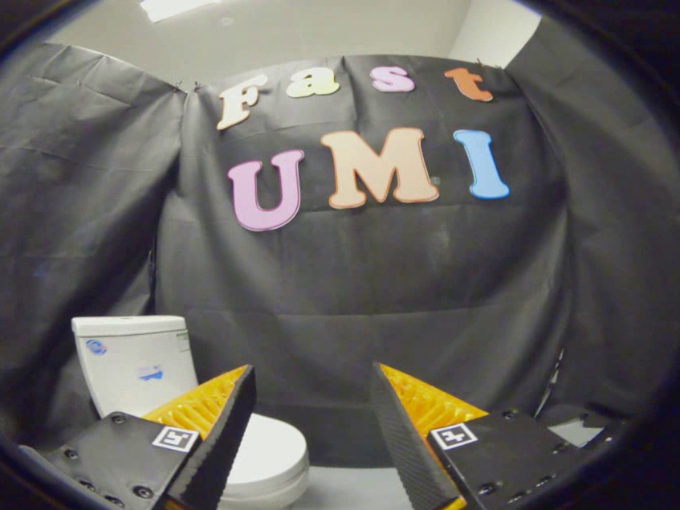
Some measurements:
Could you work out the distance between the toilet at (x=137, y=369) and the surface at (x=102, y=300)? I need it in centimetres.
Around 34.7 cm, point to point.
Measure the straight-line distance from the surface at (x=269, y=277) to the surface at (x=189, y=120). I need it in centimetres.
Just about 98.4 cm.
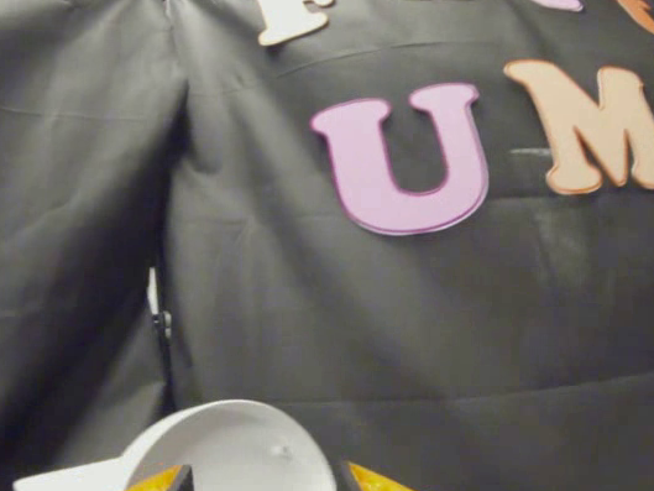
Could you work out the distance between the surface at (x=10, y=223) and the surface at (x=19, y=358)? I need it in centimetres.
Around 23.1 cm, point to point.
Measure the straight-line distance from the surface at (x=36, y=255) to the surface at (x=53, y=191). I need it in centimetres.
Just about 13.1 cm.
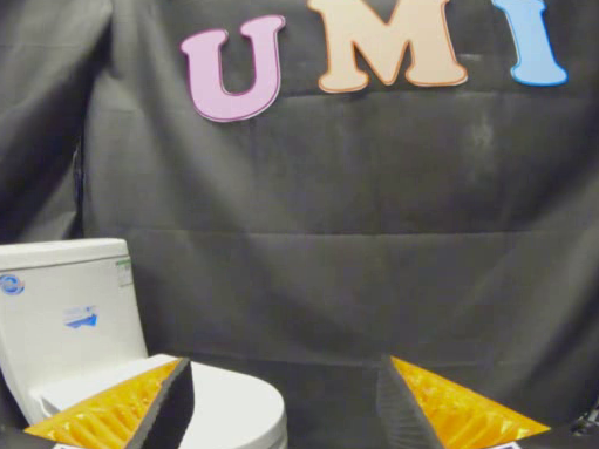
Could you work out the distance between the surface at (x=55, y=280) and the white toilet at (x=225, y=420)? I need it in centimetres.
Around 47.1 cm, point to point.
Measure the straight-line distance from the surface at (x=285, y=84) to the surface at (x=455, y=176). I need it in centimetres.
Just about 46.3 cm.
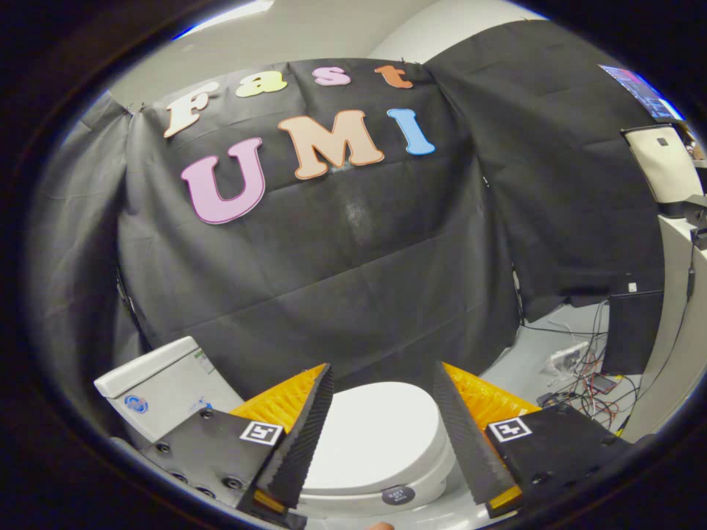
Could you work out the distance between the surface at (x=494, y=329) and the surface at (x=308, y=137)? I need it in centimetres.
Around 116.5 cm, point to point.
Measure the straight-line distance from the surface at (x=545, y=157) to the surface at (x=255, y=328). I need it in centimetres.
Just about 141.2 cm.
